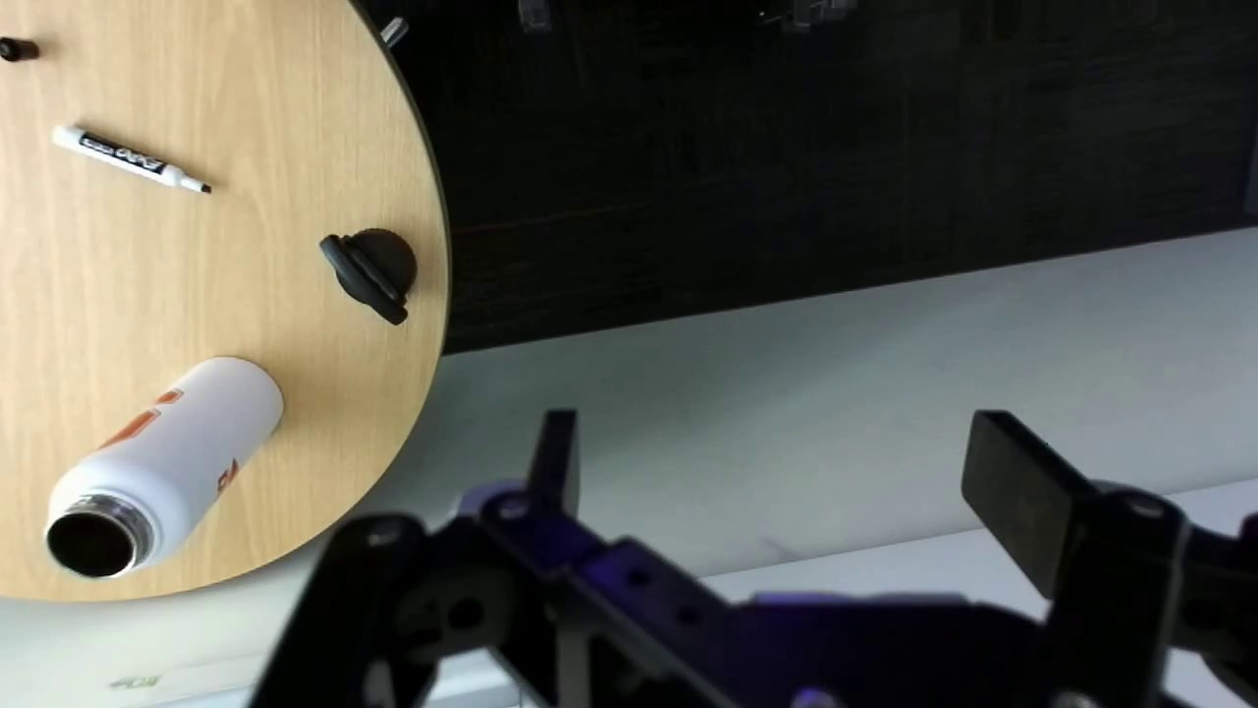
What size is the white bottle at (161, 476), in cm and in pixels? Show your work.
Physical span: about 23.4 cm
Edges: (58, 563), (274, 383)
Span in the image = sqrt((274 - 58)^2 + (563 - 383)^2) = 281 px
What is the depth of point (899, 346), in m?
1.110
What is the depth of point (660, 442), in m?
0.950
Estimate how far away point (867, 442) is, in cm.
88.2
